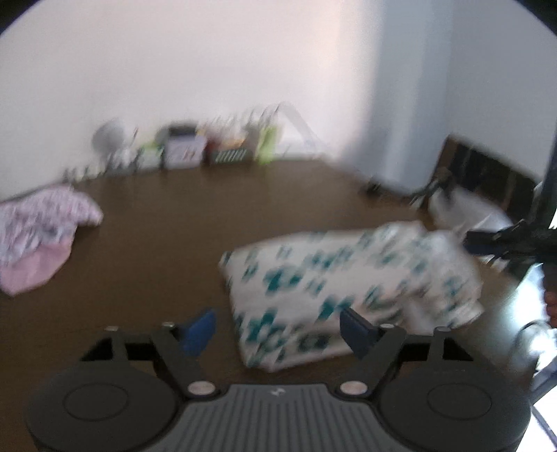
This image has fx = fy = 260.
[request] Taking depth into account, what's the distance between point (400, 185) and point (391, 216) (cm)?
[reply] Measured point to point, point (400, 185) and point (391, 216) are 78.0 cm apart.
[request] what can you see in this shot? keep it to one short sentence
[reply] a brown table with a crumpled pale cloth-like thing on it, some small blurry items at the back, a pinkish bundle on the left and dark gripper parts at the bottom.
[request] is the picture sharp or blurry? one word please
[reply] blurry
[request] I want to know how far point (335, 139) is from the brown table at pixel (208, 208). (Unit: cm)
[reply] The 3D distance between point (335, 139) and the brown table at pixel (208, 208) comes to 59.2 cm.
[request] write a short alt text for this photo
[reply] blurry wrist-camera view of a pale, rumpled cloth-like item lying on a brown tabletop.
